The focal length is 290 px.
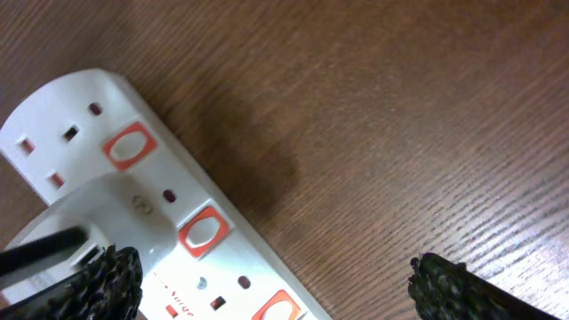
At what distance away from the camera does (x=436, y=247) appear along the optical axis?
0.153 meters

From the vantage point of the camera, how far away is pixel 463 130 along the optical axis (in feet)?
0.486

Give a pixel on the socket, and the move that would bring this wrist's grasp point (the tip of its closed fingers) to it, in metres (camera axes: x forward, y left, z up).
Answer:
[204,249], offset (0.043, 0.037, -0.009)

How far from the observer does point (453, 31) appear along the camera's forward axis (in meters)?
0.145

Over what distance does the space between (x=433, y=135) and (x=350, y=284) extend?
92 mm

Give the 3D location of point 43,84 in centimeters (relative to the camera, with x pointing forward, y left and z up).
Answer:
(16.8, 14.1, 4.4)

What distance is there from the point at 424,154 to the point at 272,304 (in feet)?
0.357

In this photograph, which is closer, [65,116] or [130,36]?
[65,116]

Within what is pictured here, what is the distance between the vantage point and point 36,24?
16.6 cm

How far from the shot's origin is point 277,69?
155 millimetres

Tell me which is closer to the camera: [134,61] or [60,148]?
[60,148]

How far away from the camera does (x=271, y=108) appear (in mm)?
157

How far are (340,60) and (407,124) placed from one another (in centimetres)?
4.9

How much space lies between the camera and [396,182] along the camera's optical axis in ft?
0.502

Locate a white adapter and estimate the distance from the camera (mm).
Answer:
(89, 221), 106 mm

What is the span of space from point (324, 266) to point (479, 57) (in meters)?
0.136

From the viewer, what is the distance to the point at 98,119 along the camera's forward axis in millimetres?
140

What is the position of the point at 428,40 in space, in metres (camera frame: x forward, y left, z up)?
(0.147, -0.075, 0.061)
